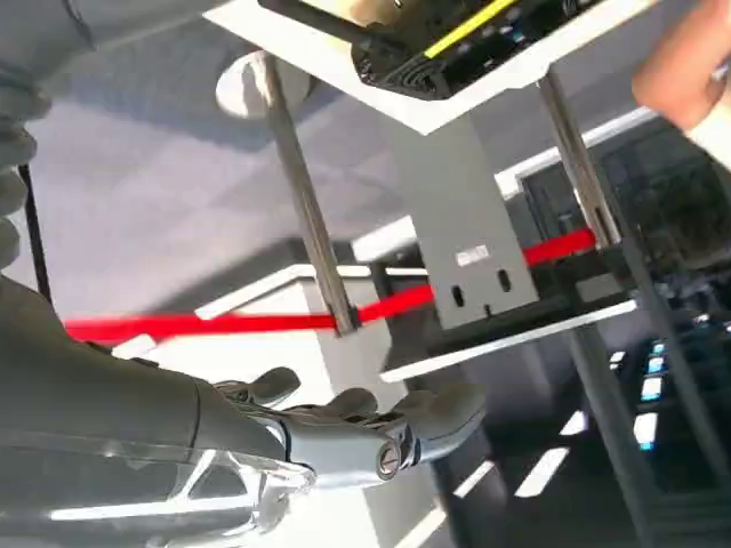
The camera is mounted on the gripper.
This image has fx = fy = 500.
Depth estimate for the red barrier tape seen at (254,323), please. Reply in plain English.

1.17 m or so.

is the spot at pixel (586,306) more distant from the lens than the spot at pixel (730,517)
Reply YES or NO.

NO

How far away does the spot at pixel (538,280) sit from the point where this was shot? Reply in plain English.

Estimated at 1.06 m.

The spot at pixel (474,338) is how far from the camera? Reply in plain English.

1.02 m from the camera.

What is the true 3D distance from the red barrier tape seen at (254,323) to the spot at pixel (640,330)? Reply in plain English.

Roughly 2.90 m.

